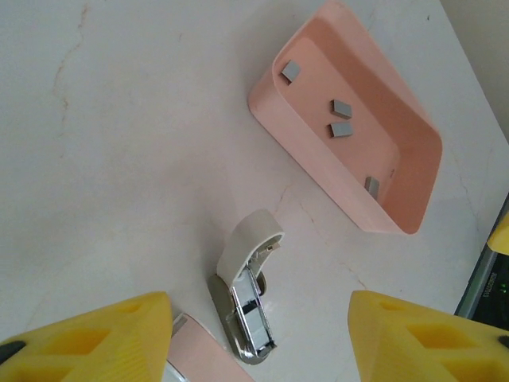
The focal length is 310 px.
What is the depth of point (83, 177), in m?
0.174
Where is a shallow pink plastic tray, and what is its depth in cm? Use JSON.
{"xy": [318, 170], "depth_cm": 24.6}
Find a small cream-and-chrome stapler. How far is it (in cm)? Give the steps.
Location: (248, 297)
Opposite edges: (207, 283), (265, 287)
Apparent size = √((265 − 207)² + (287 − 283)²) = 58 px
Actual size ≈ 3.6 cm
Distance = focal length × actual size ÷ apparent size = 310 × 3.6 ÷ 58 = 19.2 cm
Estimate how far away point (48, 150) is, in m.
0.167
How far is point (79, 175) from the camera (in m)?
0.173
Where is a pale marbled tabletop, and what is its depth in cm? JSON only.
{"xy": [120, 159], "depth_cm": 18.6}
